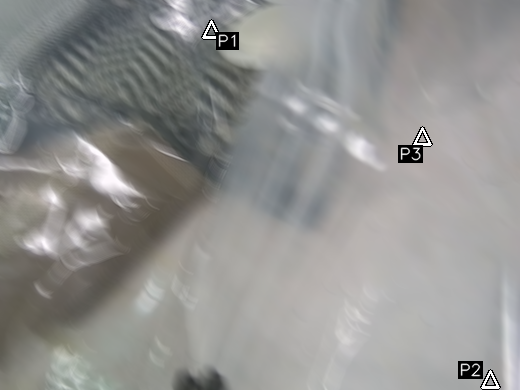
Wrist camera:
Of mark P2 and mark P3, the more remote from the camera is mark P3.
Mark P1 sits 21.7 cm from the camera.
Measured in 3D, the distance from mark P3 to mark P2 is 12.2 cm.
